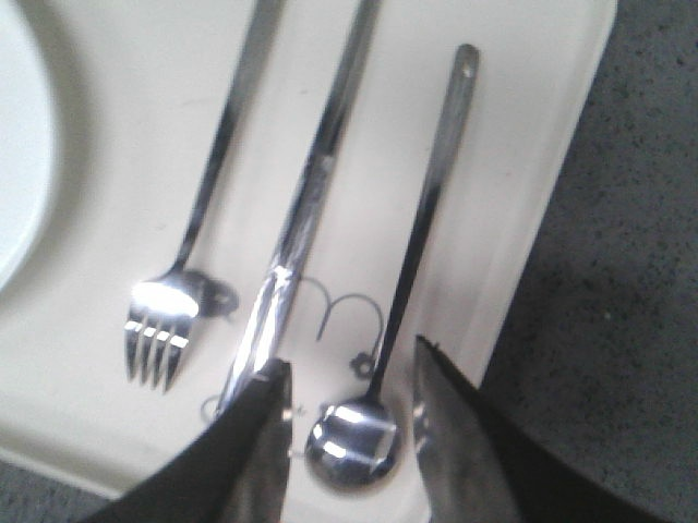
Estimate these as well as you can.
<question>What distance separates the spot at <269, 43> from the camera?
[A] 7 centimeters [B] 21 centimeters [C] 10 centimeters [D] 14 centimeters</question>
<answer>[B]</answer>
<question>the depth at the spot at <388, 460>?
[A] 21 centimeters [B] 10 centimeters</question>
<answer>[A]</answer>
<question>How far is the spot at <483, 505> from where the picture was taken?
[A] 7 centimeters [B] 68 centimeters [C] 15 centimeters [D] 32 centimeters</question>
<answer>[A]</answer>
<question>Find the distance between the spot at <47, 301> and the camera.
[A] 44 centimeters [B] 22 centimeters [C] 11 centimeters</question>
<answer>[B]</answer>
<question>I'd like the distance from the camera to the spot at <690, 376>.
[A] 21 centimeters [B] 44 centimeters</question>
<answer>[A]</answer>
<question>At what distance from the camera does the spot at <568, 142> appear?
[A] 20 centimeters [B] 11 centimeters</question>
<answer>[A]</answer>
